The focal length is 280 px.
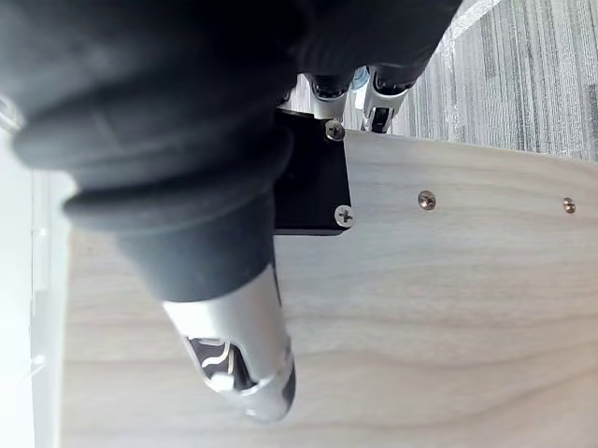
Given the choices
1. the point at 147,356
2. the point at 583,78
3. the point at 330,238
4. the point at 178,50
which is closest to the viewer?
the point at 178,50

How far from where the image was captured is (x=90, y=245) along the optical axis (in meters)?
0.095

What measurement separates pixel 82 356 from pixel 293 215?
0.084m

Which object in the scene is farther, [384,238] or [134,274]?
[384,238]

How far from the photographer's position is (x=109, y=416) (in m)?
0.090

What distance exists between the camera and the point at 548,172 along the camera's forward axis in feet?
0.544

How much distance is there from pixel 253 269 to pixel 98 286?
6.5 cm

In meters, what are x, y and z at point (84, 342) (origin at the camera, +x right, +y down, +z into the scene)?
(-0.066, 0.034, 0.091)

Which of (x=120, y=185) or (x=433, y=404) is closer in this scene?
(x=120, y=185)

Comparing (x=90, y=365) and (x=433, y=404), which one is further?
(x=433, y=404)

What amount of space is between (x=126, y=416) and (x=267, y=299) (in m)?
0.068

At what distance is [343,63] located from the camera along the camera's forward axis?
0.074 m

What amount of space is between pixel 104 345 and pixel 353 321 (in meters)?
0.090

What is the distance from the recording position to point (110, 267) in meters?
0.095

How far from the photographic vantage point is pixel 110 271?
0.095 m

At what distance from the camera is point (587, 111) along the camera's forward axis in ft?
2.053

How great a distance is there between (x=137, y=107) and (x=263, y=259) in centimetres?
3.6

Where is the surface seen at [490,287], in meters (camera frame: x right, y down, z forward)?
(0.099, 0.026, 0.141)

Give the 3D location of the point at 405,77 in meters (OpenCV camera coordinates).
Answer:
(0.049, -0.067, 0.121)

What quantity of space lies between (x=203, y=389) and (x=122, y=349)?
0.030m

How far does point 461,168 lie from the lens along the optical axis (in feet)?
0.484

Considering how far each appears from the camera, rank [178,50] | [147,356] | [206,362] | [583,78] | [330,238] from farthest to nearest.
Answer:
[583,78], [330,238], [147,356], [206,362], [178,50]

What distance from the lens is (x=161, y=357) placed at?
0.095 meters
